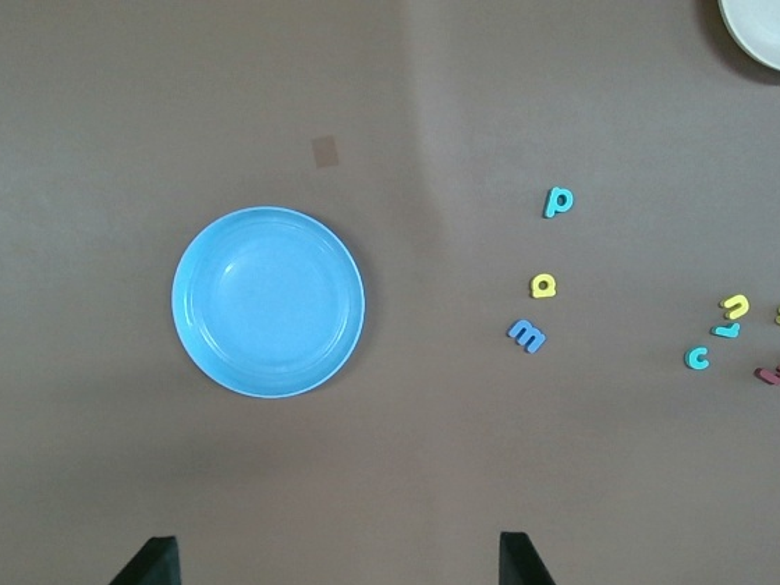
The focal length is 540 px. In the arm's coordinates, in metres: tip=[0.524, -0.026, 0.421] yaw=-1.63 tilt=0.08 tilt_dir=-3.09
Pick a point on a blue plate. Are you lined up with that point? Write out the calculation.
Blue plate: at (268, 300)
Where the gripper would land: (363, 331)
Offset right in the image ≈ -0.100 m
Offset up in the image ≈ 0.037 m
Image right, in the arm's axes = (cos(yaw), sin(yaw)) = (cos(-1.63), sin(-1.63)) = (-0.059, -0.998)
Image up, in the arm's axes = (-sin(yaw), cos(yaw)) = (0.998, -0.059)
Move = offset right × image right + offset up × image up = -0.100 × (-0.059, -0.998) + 0.037 × (0.998, -0.059) = (0.043, 0.098) m
Target = tip + move = (0.524, -0.026) + (0.043, 0.098) = (0.567, 0.072) m
Distance to move = √(0.043² + 0.098²) = 0.107 m
Lined up (within 0.02 m)? 0.107 ≥ 0.02, so no
